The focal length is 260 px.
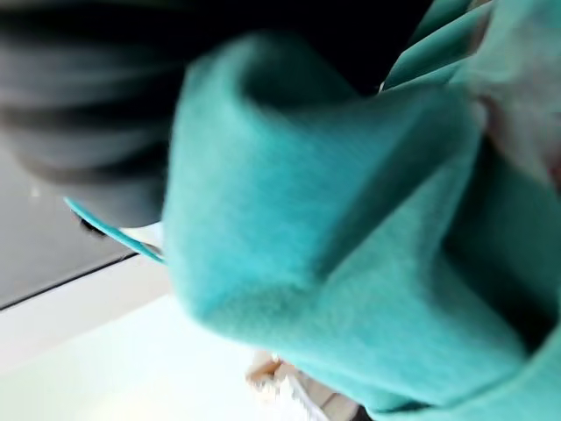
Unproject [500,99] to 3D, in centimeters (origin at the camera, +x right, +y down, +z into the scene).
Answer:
(6.1, -3.3, 7.0)

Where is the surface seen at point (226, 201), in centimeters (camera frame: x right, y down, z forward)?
(-1.0, -0.4, 5.4)

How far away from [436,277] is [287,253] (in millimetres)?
28

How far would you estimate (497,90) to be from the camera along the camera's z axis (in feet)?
0.235

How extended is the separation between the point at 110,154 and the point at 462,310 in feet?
0.284

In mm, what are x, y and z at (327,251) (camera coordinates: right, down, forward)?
(11, 6, 54)

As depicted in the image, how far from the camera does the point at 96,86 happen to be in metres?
0.055

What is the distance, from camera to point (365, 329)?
52 millimetres

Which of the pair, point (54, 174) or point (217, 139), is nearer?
point (217, 139)

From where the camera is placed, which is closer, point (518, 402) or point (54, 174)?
point (518, 402)

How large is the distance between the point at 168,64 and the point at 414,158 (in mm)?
53

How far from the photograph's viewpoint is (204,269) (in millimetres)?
62

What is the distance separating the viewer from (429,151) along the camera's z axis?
0.050 meters

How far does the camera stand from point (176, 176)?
0.062m

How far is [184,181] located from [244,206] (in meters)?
0.018

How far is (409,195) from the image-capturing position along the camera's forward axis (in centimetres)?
5.1

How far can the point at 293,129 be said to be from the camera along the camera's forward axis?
0.046 meters

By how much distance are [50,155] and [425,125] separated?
0.295 feet

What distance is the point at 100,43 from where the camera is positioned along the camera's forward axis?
0.158 ft

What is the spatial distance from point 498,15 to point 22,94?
12.3 centimetres
